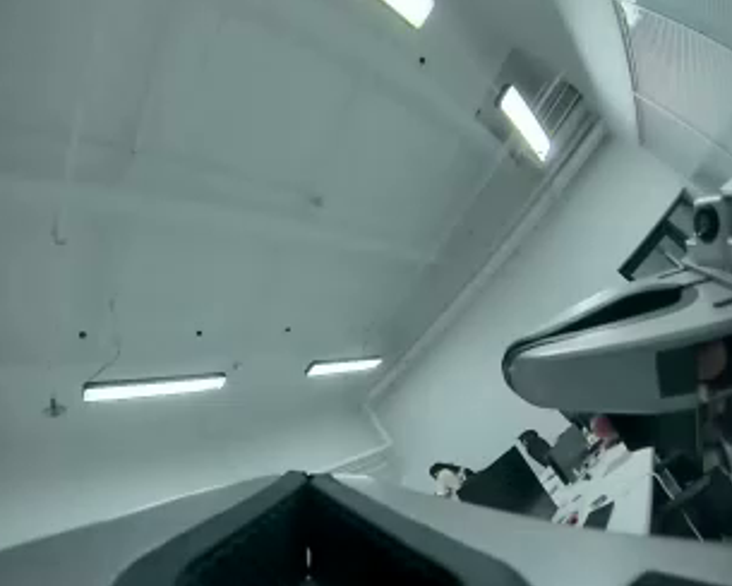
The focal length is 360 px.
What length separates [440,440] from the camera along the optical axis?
4.763 metres

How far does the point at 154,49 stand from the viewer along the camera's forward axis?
1.590 m

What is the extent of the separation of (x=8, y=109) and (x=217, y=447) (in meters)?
3.727

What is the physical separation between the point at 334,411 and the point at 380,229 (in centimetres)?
281.2

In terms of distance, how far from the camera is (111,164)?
182.0 centimetres

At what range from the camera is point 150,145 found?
192.2cm

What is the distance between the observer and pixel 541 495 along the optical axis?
58.20 inches

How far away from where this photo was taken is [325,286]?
394.3 centimetres

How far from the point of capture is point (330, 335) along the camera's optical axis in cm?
459.0

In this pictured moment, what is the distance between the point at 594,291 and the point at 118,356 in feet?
16.153

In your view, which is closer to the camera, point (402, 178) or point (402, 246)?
point (402, 178)

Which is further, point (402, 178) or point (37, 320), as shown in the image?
point (402, 178)

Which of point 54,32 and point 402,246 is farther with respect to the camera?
point 402,246

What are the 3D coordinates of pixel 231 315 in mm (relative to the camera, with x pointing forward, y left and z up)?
(3350, 1298, -222)

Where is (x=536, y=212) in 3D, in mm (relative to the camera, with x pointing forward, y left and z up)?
(3938, -1905, 887)

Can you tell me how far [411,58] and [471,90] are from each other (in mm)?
924

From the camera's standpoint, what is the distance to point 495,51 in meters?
3.229

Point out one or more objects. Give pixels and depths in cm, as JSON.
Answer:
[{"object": "ceiling lights", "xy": [162, 390], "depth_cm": 247.2}]
